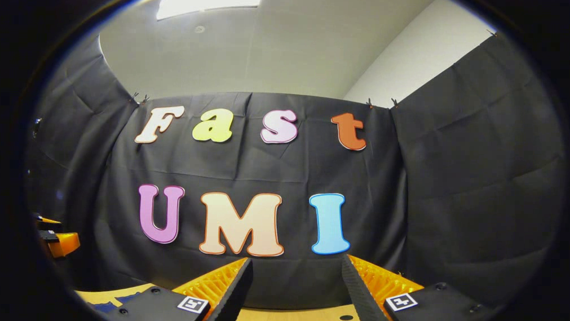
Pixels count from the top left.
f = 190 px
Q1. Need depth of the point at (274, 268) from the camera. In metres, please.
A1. 0.597 metres.

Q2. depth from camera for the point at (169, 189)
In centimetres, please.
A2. 68.2 centimetres.

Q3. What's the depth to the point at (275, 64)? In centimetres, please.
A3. 184.4 centimetres.

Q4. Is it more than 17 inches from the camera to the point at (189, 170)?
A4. Yep.

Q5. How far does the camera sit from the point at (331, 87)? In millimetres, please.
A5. 2177 millimetres.

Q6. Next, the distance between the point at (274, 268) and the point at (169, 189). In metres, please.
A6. 0.594 metres.

